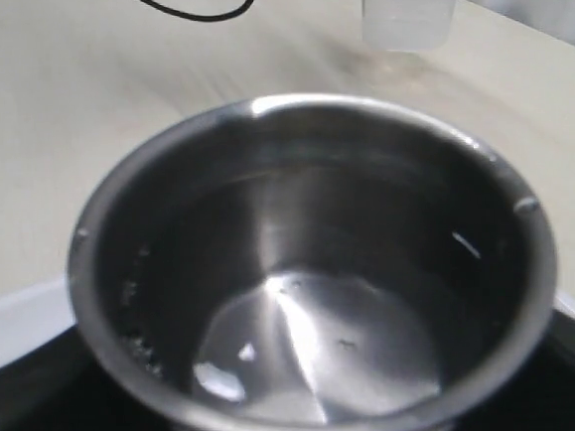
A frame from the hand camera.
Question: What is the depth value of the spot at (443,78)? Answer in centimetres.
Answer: 39.7 cm

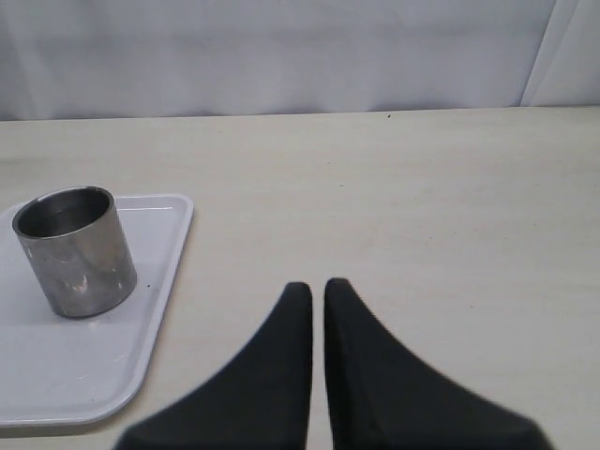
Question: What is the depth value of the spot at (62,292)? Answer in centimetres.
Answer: 35.8 cm

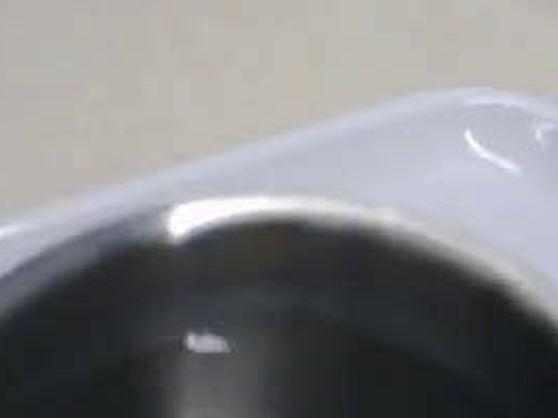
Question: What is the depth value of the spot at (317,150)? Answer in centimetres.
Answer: 25.6 cm

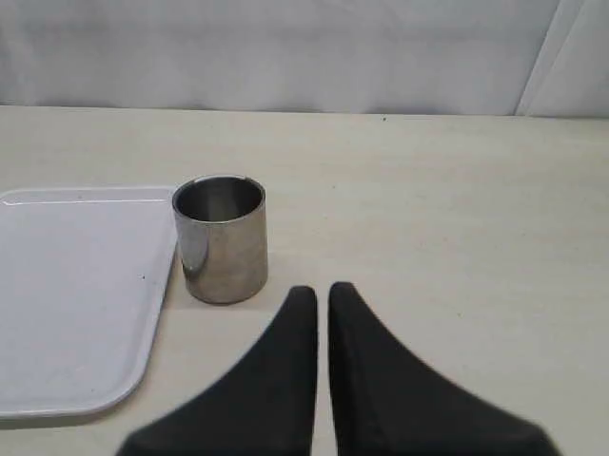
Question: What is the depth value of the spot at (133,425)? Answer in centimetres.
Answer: 29.3 cm

